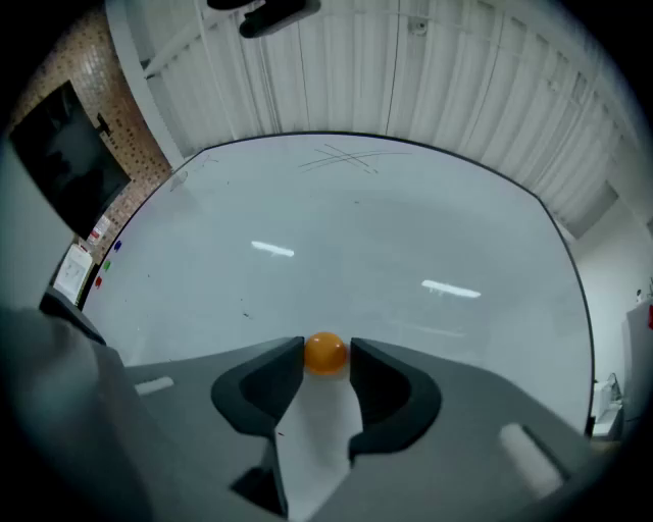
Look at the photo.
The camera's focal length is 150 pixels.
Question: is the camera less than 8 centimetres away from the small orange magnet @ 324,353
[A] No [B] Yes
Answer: [A]

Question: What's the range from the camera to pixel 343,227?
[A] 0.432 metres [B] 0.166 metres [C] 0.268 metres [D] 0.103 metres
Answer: [B]

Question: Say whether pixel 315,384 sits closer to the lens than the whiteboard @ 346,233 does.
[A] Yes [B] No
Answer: [A]

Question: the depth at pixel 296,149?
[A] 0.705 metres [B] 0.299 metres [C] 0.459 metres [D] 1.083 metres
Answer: [B]

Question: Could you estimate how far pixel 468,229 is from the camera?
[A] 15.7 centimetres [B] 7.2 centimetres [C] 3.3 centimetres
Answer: [A]

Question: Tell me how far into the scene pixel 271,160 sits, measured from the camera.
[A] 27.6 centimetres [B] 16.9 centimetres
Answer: [A]

